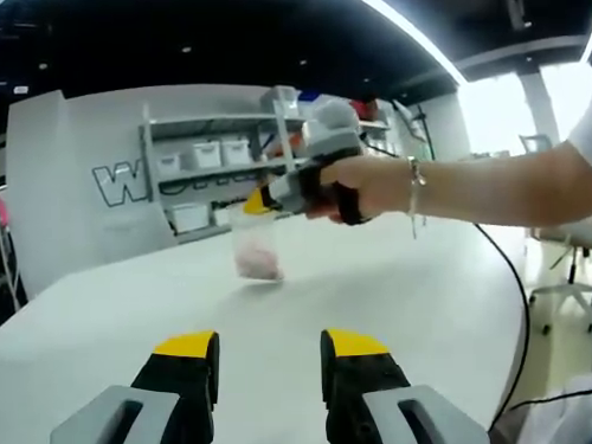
Q: Depth-wise, the surface at (153, 85) or the grey partition wall near (81, 175): which comes first?
A: grey partition wall near (81, 175)
Q: How far does the camera sit from the surface at (110, 133) in metres? A rough figure will do. Number only.
A: 2.1
Q: How much distance separates the camera from the surface at (104, 231) in metres? A rough figure will do. Number only.
A: 1.2
Q: Please compare the surface at (367, 161) and the surface at (211, 160) and say which is nearer to the camera.
A: surface at (367, 161)
